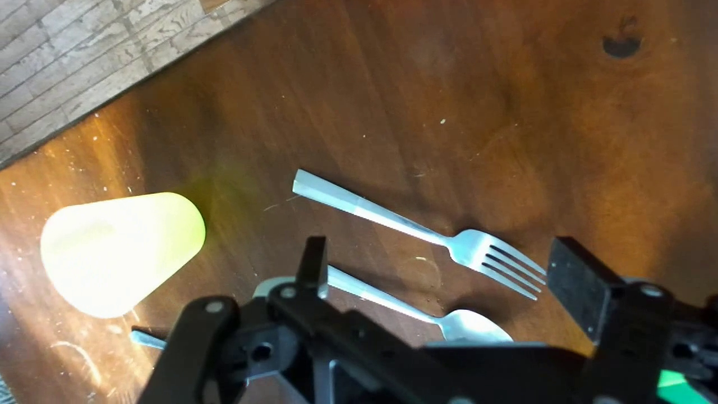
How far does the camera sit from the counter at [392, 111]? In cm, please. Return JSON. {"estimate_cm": 27.6}
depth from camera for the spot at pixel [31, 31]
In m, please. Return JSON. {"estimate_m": 1.219}
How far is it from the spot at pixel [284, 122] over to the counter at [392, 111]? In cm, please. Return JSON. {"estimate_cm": 8.0}
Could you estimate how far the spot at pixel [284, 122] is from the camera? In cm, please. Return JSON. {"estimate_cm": 29.8}
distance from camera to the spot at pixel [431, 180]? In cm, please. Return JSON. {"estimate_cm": 28.1}
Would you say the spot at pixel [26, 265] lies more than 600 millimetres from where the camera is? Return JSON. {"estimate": false}
